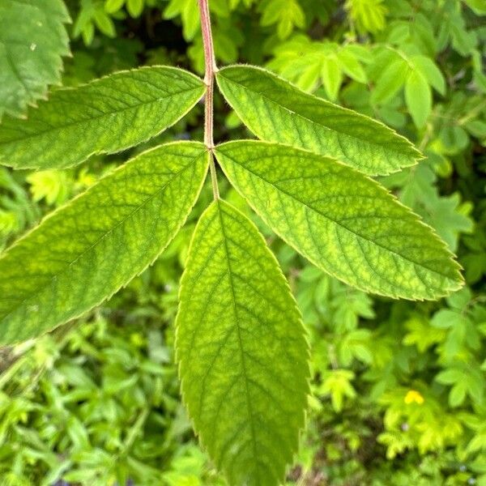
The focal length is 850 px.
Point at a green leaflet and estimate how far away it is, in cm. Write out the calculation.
Location: (241, 351)
Endpoints: (219, 200), (258, 484)
Apparent size = sqrt((258 - 219)**2 + (484 - 200)**2) = 287 px
Actual size ~ 4.5 cm
Distance = focal length * actual size / apparent size = 850 * 4.5 / 287 = 13.3 cm
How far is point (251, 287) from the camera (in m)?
0.134
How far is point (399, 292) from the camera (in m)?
0.136
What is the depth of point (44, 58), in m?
0.135
